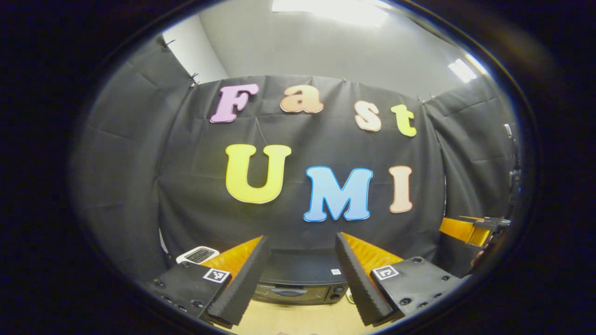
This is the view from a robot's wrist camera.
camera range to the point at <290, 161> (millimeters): 787
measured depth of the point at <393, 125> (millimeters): 857
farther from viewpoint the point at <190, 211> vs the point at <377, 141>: point at <377, 141>
